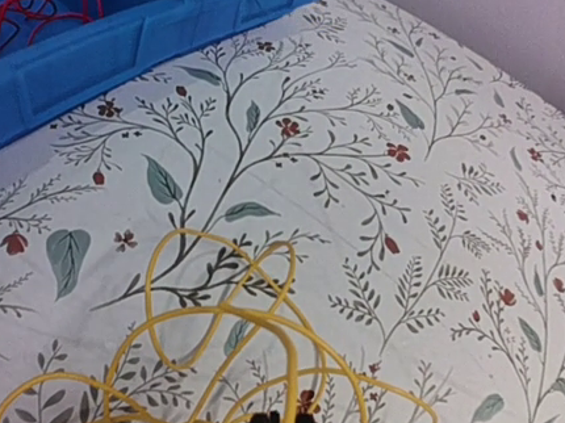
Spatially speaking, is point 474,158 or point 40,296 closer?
point 40,296

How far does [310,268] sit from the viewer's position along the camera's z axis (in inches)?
8.18

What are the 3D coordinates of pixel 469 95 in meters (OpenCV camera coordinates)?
(0.173, -0.107, 0.379)

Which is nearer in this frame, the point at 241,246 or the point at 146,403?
the point at 146,403

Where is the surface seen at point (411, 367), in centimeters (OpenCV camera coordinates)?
(5.9, 7.1, 19.0)

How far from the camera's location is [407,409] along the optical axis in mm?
176

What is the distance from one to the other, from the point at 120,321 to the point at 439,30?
502 millimetres

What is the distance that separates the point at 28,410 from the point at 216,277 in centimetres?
9.5

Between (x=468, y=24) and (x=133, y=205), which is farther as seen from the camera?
(x=468, y=24)

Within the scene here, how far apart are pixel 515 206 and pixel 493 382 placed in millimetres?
145

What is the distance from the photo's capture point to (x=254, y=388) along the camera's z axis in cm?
16.4

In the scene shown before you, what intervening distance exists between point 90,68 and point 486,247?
243 millimetres

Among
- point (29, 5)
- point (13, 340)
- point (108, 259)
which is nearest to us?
point (13, 340)

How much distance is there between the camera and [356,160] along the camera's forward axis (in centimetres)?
26.7

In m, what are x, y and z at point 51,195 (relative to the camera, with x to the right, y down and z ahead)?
(-0.106, -0.007, 0.188)

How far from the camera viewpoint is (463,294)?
22.6cm

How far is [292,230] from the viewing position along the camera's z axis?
218 mm

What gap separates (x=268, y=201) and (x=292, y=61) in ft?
0.459

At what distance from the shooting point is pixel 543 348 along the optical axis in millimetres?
219

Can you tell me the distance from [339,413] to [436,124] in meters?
0.236

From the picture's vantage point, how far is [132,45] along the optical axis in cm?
20.6

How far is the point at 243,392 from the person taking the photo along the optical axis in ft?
0.533

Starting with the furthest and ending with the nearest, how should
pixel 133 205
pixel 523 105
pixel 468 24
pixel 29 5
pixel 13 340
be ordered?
pixel 468 24
pixel 523 105
pixel 29 5
pixel 133 205
pixel 13 340
